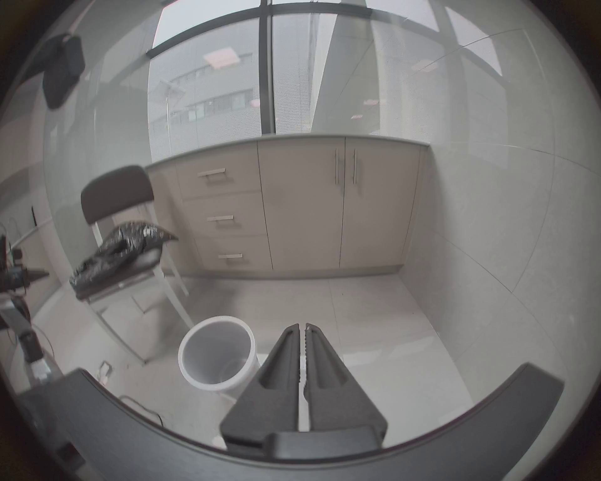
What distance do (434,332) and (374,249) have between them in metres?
0.523

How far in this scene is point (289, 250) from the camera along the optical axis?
85.2 centimetres

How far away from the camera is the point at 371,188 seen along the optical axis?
0.683 metres

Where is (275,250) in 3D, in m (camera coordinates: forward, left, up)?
(0.853, 0.126, -0.051)

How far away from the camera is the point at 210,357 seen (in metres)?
0.454

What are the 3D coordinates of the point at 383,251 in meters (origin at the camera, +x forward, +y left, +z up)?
(0.834, -0.463, -0.064)

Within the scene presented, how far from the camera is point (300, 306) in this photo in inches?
31.84

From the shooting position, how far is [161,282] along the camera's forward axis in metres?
0.461

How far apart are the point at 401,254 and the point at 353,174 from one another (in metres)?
0.539

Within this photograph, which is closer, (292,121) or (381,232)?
(381,232)

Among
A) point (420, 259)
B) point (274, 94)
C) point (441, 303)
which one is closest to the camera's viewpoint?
point (441, 303)

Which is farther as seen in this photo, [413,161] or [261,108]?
[261,108]

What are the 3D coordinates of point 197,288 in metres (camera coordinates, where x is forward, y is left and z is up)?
(0.935, 0.674, -0.317)

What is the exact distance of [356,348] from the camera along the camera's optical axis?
1.901 ft

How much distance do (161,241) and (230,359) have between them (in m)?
0.536

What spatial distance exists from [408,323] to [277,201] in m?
0.858

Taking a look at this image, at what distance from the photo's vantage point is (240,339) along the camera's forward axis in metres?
0.487

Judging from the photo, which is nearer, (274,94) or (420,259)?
(420,259)

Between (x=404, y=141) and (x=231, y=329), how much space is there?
3.298 ft

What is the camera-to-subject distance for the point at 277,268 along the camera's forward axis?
0.907 m

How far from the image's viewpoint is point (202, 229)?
2.649 ft

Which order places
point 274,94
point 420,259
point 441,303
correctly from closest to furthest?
point 441,303, point 420,259, point 274,94

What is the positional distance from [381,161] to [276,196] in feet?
1.631
